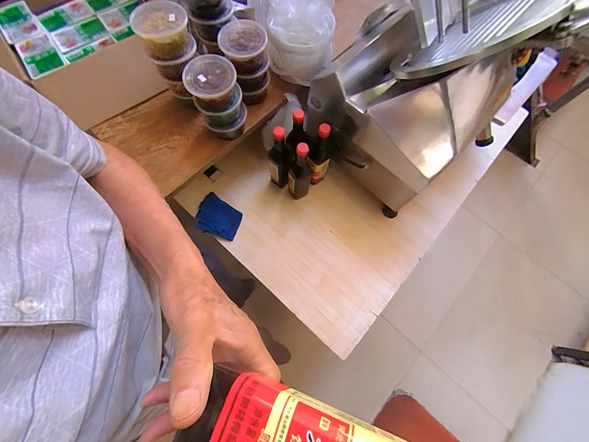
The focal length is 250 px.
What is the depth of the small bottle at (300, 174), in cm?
73.6
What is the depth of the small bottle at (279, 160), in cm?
75.3
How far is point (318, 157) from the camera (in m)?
0.731
